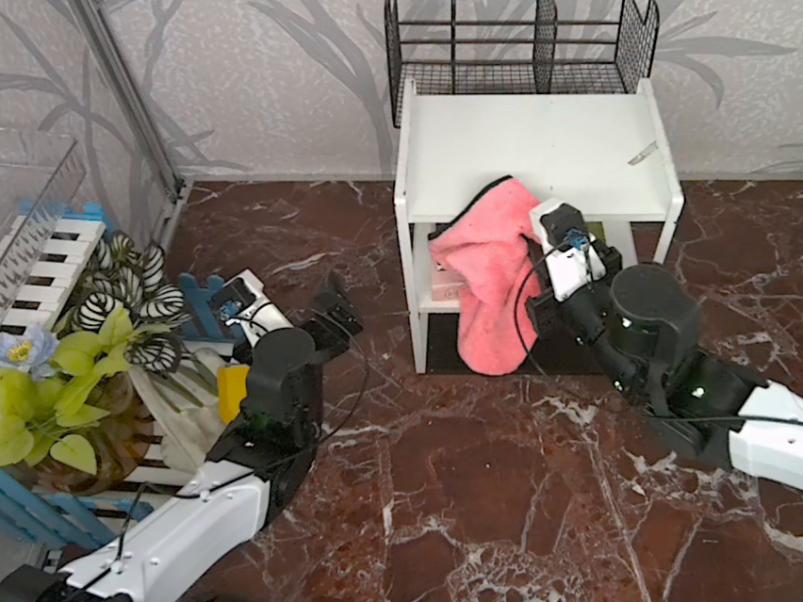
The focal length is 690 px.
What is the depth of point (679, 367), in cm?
55.9
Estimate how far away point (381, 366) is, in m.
1.002
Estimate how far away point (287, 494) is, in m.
0.641
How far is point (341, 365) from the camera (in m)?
1.001
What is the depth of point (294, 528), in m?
0.856
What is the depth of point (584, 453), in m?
0.916
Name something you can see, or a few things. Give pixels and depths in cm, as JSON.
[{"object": "black wire organizer basket", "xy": [565, 24], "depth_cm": 104.1}]
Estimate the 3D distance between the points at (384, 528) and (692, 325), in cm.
51.6
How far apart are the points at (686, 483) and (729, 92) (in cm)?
63.2
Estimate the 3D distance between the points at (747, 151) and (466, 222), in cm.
75.4
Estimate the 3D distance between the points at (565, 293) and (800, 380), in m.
0.538
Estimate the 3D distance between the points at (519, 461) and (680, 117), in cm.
64.1
